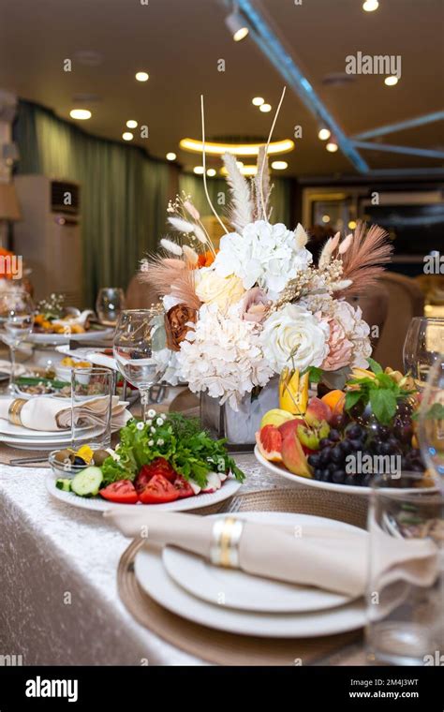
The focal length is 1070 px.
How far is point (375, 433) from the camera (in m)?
1.529
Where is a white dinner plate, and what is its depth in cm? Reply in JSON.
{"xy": [239, 617], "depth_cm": 115.9}
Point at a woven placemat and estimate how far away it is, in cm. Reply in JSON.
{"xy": [233, 642], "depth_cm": 115.7}
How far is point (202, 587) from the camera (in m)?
1.191
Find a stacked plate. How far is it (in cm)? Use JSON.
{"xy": [245, 592], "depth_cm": 118.9}
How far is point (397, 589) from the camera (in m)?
1.069
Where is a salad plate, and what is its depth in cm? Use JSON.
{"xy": [248, 583], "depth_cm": 121.3}
